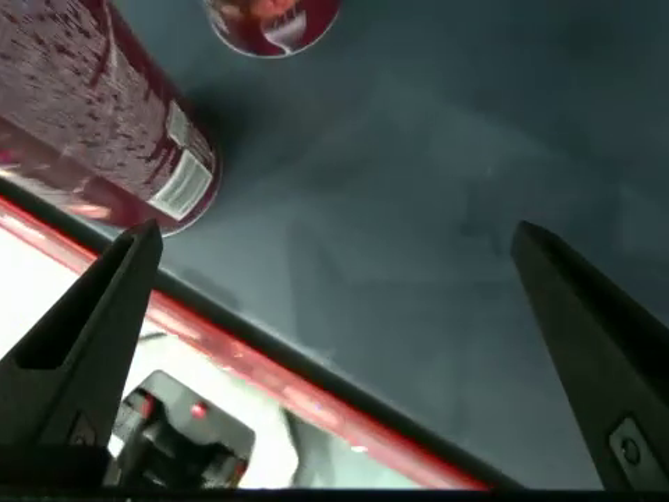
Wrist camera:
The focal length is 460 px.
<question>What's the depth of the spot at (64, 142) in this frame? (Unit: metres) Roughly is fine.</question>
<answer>Maybe 0.12 metres.</answer>
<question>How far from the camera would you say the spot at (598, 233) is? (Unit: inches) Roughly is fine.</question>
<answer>That's 8 inches.</answer>
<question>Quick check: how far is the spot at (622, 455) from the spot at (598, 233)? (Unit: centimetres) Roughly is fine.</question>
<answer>Approximately 15 centimetres.</answer>
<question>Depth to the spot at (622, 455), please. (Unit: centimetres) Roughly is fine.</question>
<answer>8 centimetres, roughly.</answer>
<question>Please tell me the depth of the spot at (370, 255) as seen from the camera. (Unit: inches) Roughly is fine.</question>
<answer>Roughly 8 inches.</answer>
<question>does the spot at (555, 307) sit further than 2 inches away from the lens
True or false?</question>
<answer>true</answer>
